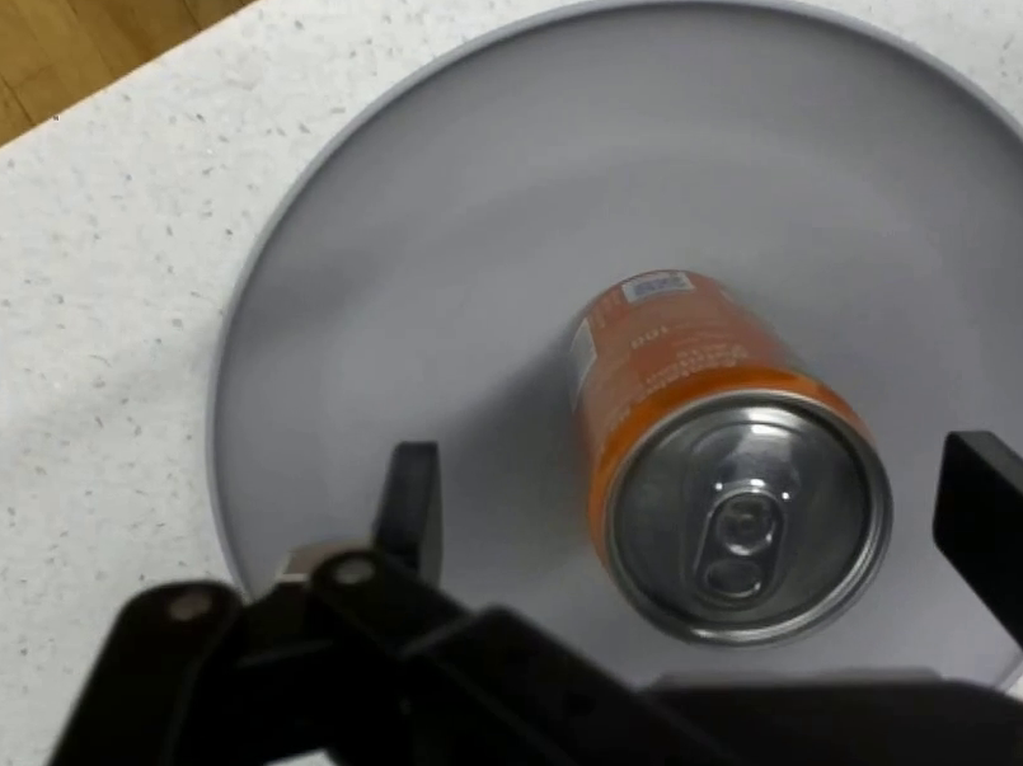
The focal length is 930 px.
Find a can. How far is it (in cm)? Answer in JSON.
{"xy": [741, 489], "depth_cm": 16.3}
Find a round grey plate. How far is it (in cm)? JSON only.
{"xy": [724, 136], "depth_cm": 25.1}
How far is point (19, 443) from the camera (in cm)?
27.6
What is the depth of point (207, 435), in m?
0.26
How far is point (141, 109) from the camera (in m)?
0.25
